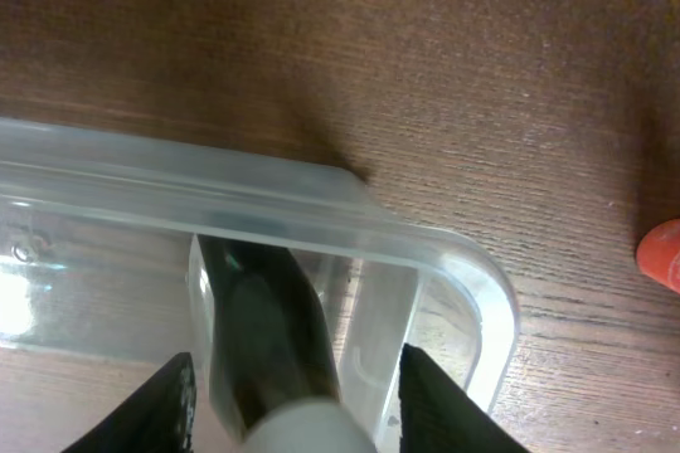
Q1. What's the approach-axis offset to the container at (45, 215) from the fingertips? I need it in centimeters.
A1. 9.2 centimeters

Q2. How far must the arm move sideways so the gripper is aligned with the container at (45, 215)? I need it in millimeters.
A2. Left by 104 millimeters

